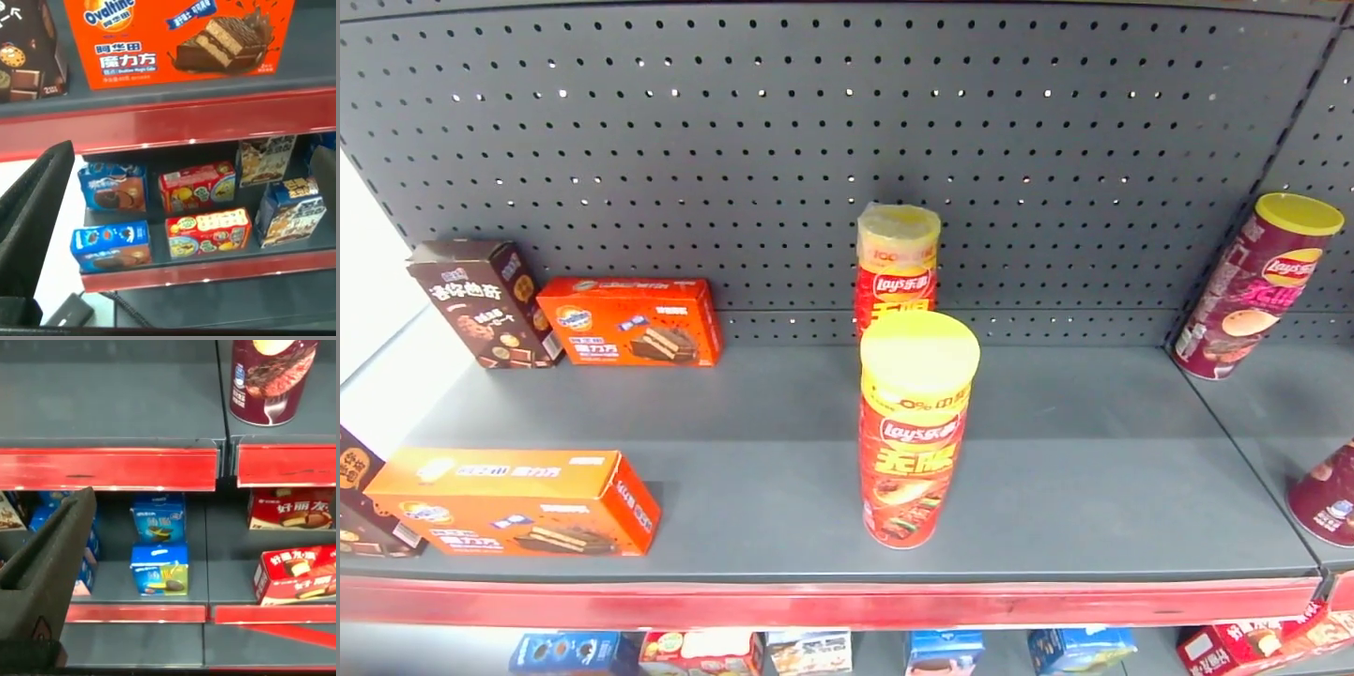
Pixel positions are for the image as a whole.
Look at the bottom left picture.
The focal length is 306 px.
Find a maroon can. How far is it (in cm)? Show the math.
Position in the image: (273, 377)
Endpoints: (231, 380), (303, 383)
Apparent span = √((303 - 231)² + (383 - 380)²) = 72 px
True span ≈ 6.2 cm
Distance from the camera = focal length × true span / apparent span = 306 × 6.2 / 72 = 26.4 cm
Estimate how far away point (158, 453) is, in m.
0.275
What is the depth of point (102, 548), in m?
0.650
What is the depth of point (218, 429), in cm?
28.5
